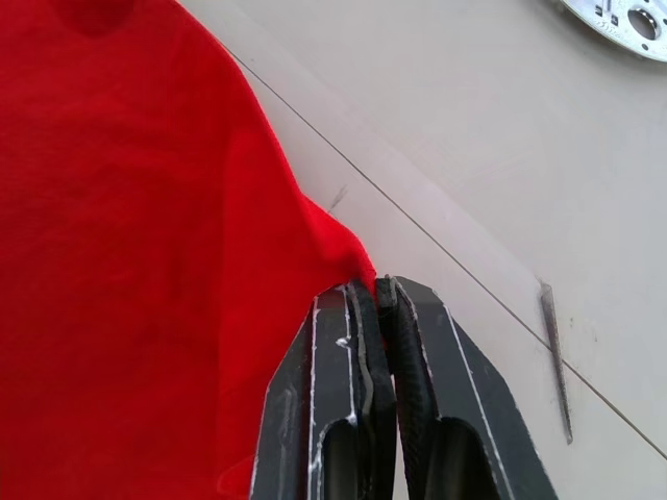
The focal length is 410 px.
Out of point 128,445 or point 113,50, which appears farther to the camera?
point 113,50

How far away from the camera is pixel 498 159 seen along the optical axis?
0.216 metres

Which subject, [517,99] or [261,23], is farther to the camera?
[517,99]

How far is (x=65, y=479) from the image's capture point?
11.1 cm

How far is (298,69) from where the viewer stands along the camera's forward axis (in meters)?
0.192

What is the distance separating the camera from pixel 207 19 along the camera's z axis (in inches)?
7.23

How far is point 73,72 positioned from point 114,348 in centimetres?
10.0

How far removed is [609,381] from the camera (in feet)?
0.636

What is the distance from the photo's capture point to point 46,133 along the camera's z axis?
13.5 centimetres

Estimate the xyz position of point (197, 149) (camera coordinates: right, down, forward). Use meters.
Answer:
(-0.049, -0.036, 0.147)

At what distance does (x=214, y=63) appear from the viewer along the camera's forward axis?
0.154m

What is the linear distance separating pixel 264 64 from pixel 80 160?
0.302ft

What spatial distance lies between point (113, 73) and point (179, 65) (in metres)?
0.024

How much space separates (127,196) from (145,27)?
2.78 inches

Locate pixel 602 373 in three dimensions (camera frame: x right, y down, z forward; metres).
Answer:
(0.131, 0.060, 0.194)

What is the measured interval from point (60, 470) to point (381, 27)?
234 millimetres

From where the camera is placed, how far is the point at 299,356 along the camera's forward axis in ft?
0.223

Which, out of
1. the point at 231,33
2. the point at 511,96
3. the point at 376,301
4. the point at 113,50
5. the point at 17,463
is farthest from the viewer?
the point at 511,96

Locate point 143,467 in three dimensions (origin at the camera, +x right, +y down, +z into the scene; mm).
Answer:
(-54, 63, 116)

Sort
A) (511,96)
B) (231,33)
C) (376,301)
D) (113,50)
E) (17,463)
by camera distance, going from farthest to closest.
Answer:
(511,96)
(231,33)
(113,50)
(17,463)
(376,301)

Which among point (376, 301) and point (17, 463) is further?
point (17, 463)

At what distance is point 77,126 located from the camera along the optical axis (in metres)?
0.139

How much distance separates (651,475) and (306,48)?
259 mm
